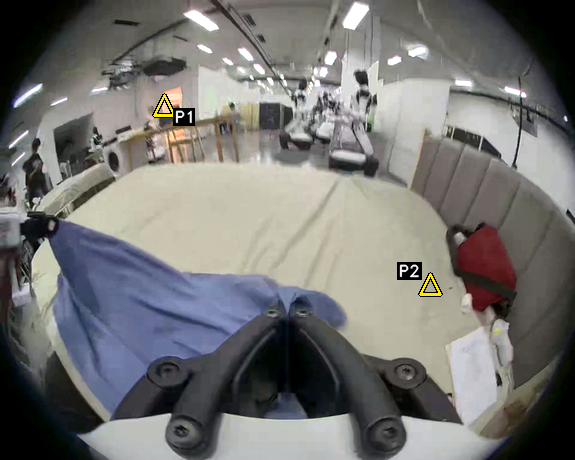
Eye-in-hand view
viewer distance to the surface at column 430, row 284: 0.29 m
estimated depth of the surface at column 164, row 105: 4.59 m
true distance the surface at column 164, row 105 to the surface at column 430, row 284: 8.81 m
